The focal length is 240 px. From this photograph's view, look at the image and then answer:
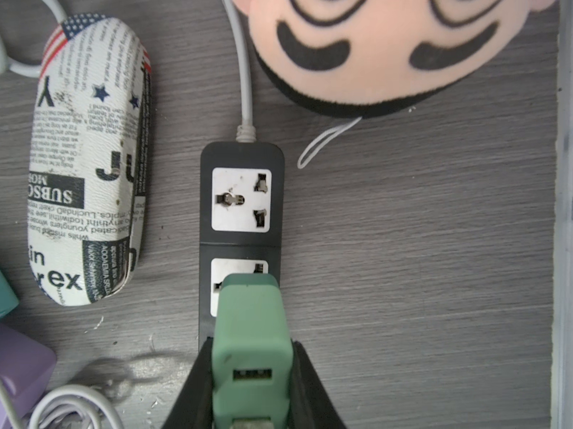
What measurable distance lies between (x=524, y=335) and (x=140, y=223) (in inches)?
10.93

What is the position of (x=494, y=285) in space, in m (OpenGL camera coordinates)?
(0.144, -0.046, -0.185)

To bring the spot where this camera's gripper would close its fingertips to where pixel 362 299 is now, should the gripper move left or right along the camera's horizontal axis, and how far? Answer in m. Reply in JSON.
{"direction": "right", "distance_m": 0.063}

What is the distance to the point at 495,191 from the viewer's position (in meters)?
0.180

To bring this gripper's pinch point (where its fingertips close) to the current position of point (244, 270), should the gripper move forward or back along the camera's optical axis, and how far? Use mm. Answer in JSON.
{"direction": "forward", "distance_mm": 47}

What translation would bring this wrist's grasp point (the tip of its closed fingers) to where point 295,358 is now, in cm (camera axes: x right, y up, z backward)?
(1.3, 1.1, 2.2)

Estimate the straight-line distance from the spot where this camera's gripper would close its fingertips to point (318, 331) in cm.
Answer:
9.4

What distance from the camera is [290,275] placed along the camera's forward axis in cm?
17.3

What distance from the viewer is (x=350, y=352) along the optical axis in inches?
7.15

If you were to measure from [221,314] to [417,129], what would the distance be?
16.7 centimetres

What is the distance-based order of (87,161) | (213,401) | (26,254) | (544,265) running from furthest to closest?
(544,265) > (26,254) > (87,161) > (213,401)

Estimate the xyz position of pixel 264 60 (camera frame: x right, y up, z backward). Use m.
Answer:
(-0.010, 0.065, -0.109)

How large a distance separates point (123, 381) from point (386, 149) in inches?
9.85

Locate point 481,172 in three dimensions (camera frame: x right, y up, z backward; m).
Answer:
(0.130, 0.026, -0.178)

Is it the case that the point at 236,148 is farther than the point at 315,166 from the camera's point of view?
No

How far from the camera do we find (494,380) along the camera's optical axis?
19.1cm

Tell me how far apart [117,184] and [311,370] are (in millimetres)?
133

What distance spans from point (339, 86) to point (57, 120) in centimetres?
15.0

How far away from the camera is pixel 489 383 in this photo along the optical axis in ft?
0.625

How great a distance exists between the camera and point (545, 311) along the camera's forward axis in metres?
0.189

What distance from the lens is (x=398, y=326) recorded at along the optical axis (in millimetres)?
182

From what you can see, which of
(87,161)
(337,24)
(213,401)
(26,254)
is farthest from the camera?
(26,254)

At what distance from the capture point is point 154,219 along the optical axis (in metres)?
0.163

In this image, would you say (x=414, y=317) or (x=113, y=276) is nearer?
(x=113, y=276)

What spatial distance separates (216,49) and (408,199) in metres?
0.161

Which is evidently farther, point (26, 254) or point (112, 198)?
point (26, 254)

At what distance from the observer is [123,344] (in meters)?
0.168
